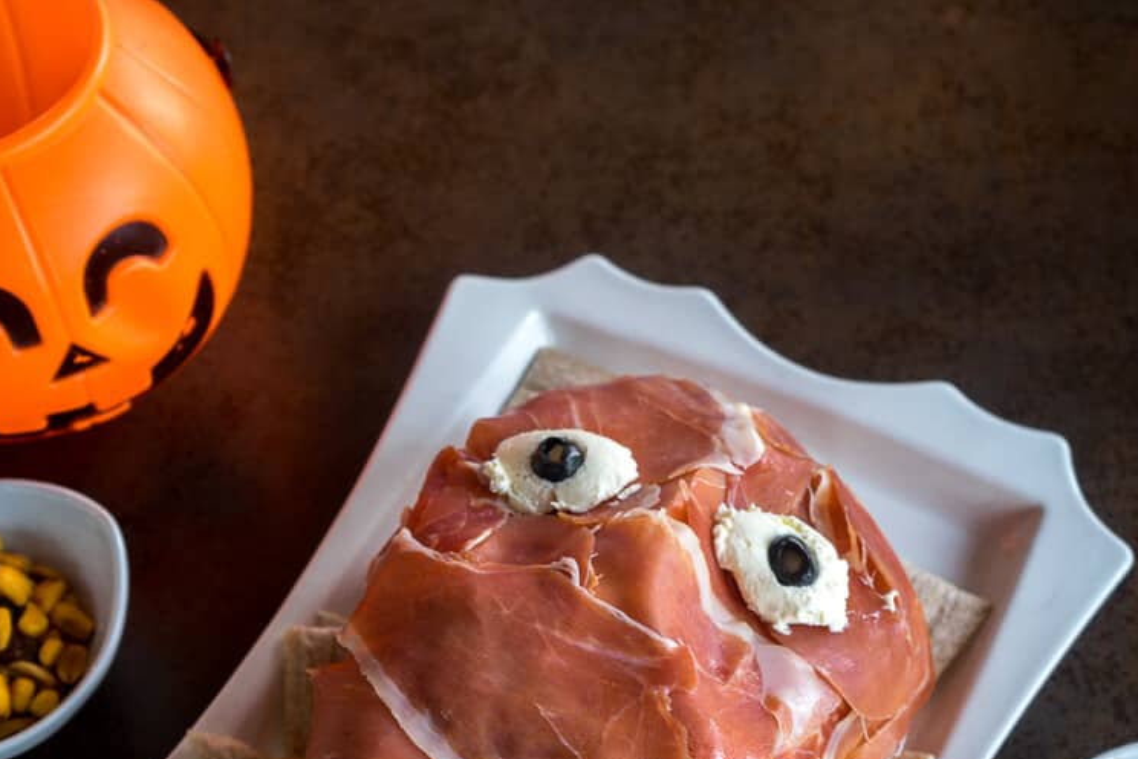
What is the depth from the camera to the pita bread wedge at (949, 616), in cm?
55.1
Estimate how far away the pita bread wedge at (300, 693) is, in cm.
52.7
